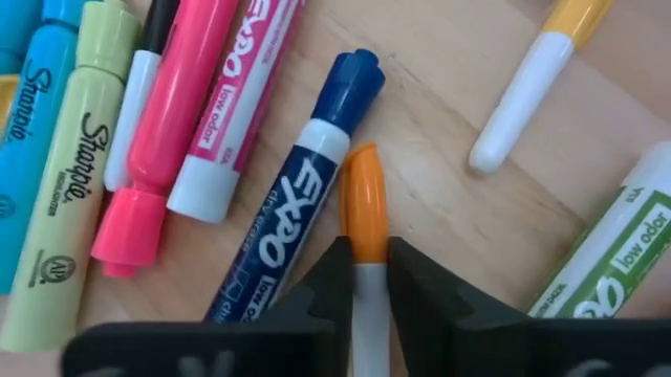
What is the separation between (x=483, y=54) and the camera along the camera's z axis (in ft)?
0.40

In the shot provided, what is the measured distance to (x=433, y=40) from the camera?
0.404ft

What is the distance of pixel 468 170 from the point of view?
0.12 m

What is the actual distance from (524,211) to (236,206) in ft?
0.32

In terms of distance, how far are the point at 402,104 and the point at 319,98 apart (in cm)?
3.1

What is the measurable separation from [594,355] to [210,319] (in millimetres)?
94

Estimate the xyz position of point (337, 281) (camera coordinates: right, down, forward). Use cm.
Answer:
(0.0, 2.0, 7.5)

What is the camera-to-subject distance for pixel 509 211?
112 millimetres

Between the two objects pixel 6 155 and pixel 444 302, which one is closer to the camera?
pixel 444 302

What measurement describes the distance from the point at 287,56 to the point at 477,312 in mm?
107

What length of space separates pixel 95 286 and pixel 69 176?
1.57 inches

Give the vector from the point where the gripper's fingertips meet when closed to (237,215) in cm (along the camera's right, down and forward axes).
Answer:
(-4.5, -1.0, 1.0)

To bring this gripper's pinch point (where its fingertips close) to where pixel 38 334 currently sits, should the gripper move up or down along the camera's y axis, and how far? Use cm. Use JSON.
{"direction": "down", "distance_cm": 2.6}

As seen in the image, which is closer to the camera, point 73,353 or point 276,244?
point 73,353

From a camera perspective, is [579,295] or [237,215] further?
[237,215]

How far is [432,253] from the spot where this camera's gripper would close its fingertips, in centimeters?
2.1

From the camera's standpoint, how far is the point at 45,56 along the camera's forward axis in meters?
0.12

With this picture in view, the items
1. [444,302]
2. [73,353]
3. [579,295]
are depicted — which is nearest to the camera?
[73,353]

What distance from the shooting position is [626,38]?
0.386ft

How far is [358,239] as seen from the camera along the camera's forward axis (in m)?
0.10

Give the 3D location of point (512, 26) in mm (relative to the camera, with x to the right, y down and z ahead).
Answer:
(63, -59, 122)

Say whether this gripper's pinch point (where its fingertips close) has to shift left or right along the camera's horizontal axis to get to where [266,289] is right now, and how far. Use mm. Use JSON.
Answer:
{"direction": "left", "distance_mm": 31}

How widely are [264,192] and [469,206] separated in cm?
7.0

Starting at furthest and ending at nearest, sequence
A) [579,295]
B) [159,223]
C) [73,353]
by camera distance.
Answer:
1. [159,223]
2. [579,295]
3. [73,353]

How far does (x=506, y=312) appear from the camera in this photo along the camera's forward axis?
0.06 metres

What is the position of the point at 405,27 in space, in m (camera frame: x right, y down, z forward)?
(0.025, -0.060, 0.125)

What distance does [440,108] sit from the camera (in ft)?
0.39
